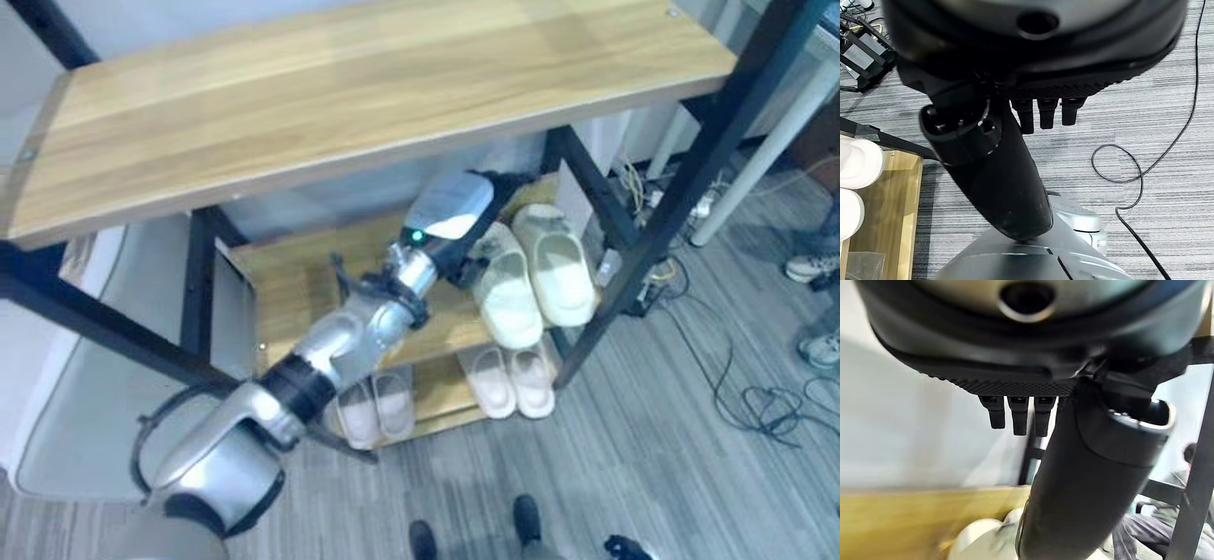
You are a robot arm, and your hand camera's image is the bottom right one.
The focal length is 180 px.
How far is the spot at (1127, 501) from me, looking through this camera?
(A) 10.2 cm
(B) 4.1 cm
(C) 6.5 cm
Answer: (C)
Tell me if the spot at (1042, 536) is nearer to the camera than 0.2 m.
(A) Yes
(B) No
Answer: (A)
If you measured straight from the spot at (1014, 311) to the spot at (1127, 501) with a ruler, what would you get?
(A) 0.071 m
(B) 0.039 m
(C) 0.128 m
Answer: (A)
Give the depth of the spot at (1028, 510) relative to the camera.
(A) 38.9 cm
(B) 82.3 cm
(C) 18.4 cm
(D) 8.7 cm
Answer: (D)
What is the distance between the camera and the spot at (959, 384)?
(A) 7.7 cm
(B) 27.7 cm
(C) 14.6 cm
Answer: (A)
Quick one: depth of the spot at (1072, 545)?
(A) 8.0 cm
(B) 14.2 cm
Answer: (A)
